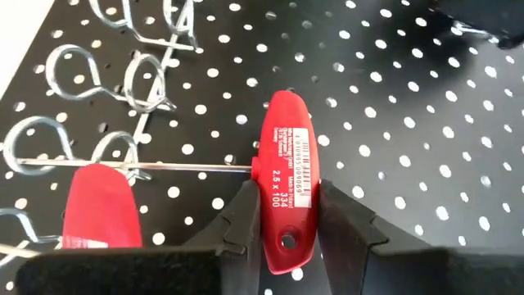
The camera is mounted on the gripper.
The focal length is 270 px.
Please give the three-axis offset from the jaws to the red T-handle key. No need to be exact.

Left by 0 centimeters, up by 1 centimeter and back by 1 centimeter.

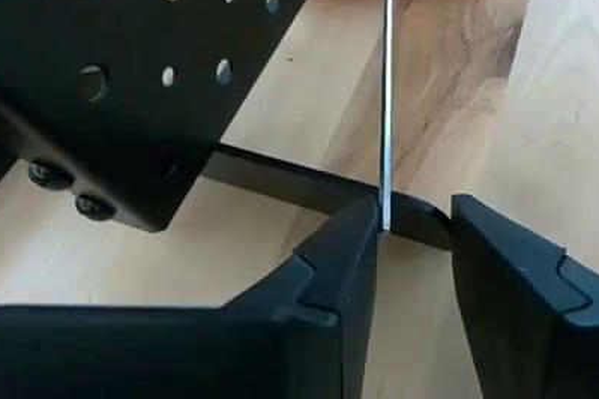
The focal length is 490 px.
Please give the three-axis offset from the jaws to the red T-handle key near (388,71). No need to be exact.

Left by 0 centimeters, up by 2 centimeters and forward by 7 centimeters.

